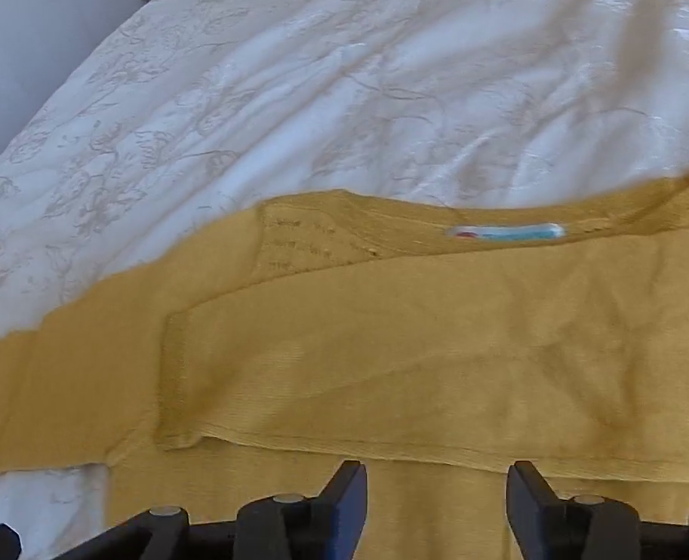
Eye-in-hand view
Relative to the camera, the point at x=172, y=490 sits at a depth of 26.6 centimeters.
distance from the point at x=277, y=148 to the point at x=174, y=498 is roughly 25.9 centimeters
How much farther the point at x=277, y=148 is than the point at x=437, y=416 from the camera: 18.0 centimeters.
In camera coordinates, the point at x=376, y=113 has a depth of 39.8 centimeters.
